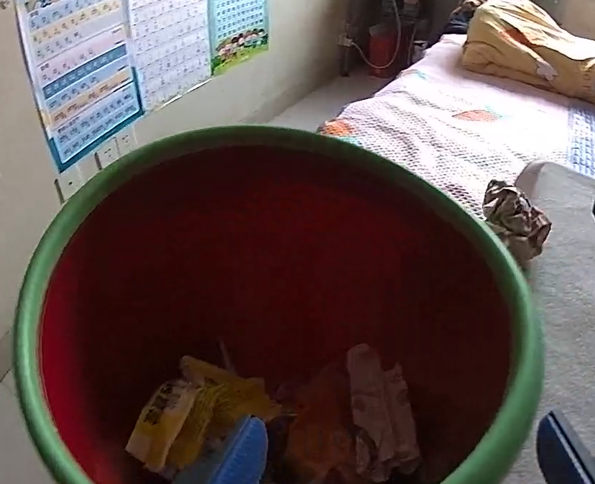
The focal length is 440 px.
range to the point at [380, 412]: 0.29 m
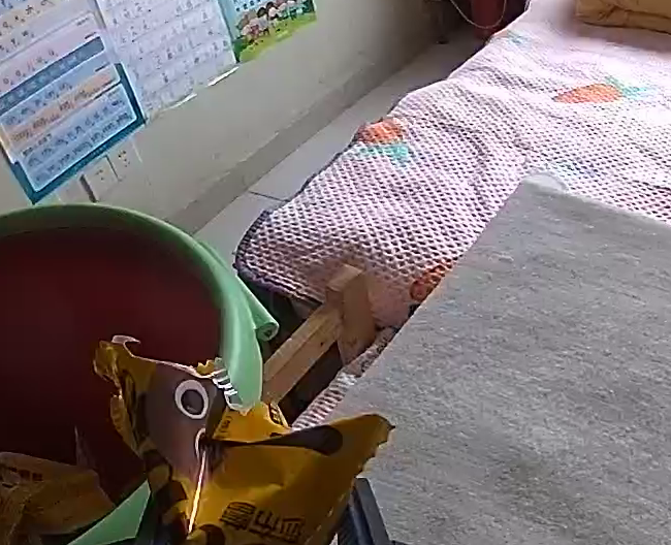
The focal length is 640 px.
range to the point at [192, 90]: 1.76 m
